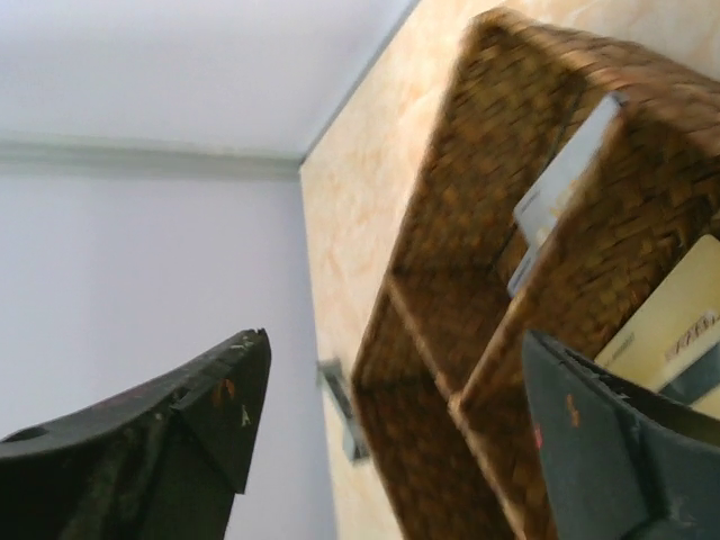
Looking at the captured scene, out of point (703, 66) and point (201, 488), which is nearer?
point (201, 488)

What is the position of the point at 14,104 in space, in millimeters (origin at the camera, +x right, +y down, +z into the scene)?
(-366, -177, 550)

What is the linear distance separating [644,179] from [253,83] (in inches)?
18.23

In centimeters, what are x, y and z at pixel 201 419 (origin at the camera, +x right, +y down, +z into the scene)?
(-3.2, 3.1, 10.2)

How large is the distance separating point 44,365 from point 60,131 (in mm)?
283

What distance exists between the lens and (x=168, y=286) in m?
0.682

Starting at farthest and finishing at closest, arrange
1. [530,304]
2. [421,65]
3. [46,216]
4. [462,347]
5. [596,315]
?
[46,216] → [421,65] → [462,347] → [596,315] → [530,304]

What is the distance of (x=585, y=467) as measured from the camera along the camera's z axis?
94 millimetres

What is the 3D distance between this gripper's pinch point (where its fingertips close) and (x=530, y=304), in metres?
0.064

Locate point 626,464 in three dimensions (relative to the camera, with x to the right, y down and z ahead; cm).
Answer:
(4.4, 3.2, 7.6)

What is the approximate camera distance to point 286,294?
0.734m

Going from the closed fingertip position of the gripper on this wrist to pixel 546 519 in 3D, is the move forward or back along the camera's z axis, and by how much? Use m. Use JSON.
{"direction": "forward", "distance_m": 0.037}

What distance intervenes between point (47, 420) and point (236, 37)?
493mm

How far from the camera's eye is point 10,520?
0.188ft

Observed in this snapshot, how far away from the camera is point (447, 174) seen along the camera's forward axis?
0.813 feet

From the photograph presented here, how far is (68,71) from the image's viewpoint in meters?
0.493

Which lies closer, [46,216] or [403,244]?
[403,244]

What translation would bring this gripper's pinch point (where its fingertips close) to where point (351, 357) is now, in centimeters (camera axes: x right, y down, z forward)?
(-1.9, 7.9, 41.4)

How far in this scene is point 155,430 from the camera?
85mm

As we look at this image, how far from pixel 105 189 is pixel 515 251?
587mm

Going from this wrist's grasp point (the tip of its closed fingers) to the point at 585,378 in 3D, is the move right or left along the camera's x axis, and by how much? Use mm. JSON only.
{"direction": "right", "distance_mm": 37}

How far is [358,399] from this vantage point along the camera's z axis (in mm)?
339

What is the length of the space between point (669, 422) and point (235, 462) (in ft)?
0.318

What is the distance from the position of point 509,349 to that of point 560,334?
0.087 ft

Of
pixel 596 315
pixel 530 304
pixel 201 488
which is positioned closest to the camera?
pixel 201 488

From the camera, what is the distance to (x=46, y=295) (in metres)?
0.633
